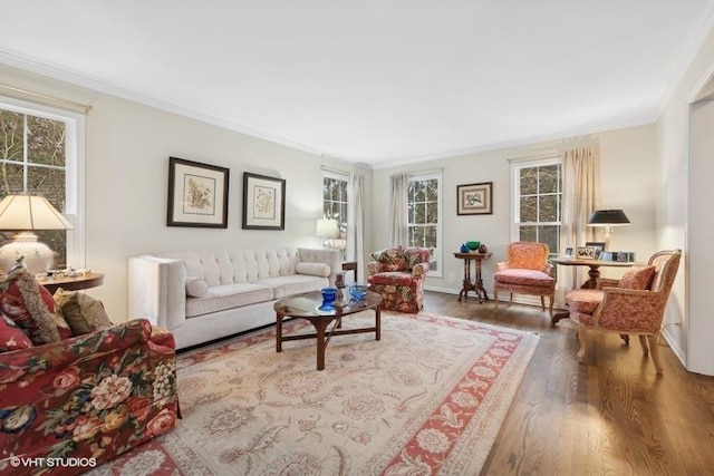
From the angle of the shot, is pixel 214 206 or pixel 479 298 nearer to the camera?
pixel 214 206

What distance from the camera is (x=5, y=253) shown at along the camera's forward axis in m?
2.24

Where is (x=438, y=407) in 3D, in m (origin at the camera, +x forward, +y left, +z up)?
(1.97, -0.51, -1.04)

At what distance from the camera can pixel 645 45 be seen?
7.97 ft

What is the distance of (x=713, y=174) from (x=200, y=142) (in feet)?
16.0

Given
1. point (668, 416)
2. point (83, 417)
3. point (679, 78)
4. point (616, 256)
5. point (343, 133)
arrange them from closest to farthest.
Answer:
point (83, 417), point (668, 416), point (679, 78), point (616, 256), point (343, 133)

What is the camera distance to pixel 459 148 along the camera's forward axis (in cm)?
534

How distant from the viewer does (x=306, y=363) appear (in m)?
2.56

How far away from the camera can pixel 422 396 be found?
6.89ft

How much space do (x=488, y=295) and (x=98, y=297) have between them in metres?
5.00

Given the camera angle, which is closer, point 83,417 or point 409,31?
point 83,417

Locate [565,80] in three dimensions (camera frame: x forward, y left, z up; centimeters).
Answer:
(298, -194, 147)

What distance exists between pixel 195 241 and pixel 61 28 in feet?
7.28

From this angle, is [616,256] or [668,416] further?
[616,256]

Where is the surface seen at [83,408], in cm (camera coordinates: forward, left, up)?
(141, 121, -75)

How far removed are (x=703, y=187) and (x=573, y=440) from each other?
2.25 meters

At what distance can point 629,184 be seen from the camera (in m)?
4.04

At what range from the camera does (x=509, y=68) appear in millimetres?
2754

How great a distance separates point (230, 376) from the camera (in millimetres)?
2365

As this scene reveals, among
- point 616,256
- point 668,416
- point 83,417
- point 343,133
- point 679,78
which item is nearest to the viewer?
point 83,417

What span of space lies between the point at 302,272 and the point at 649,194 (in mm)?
4494

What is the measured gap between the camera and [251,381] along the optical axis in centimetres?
228

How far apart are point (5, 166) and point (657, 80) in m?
5.84
